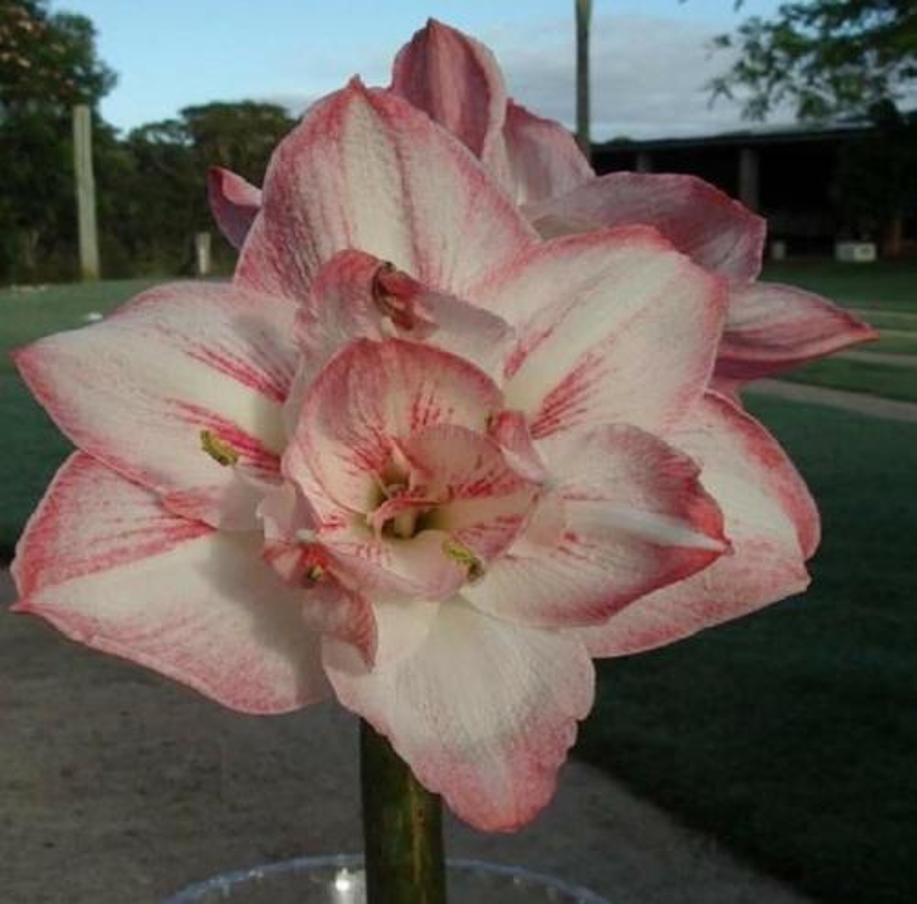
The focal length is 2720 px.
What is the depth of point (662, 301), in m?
0.572
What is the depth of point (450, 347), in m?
0.549
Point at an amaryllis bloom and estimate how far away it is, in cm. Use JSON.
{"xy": [406, 461], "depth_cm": 55.9}
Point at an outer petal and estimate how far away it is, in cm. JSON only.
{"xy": [164, 593], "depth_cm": 55.6}
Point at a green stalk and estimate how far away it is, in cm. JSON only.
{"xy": [398, 827], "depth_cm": 61.3}
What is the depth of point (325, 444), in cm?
54.9
